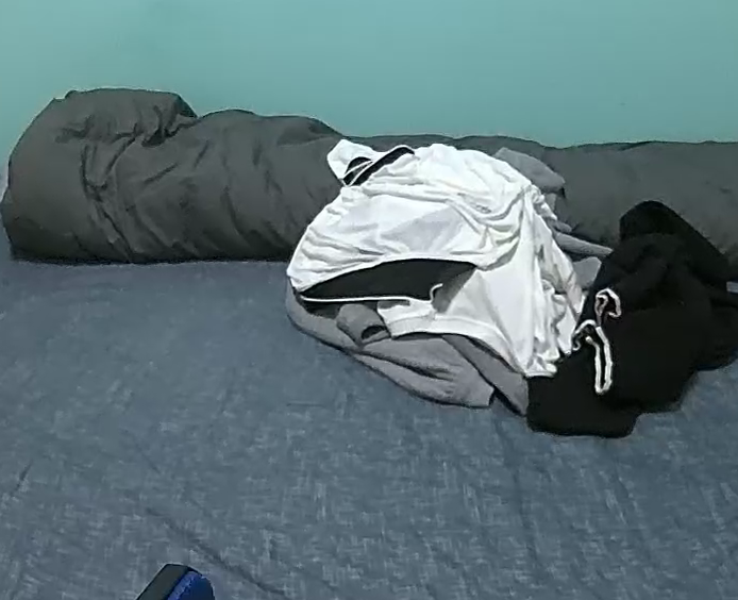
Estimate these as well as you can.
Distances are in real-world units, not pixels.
(1) Distance, point (634,332) to point (27,434)?
Solution: 71.0 cm
(2) the depth at point (27,434)?
Solution: 64.4 cm
(3) Compare point (634,332) with point (292,64): which one is closer to the camera?
Solution: point (634,332)
(4) Guess how far point (598,581) is from the lens.
Solution: 49.0 cm
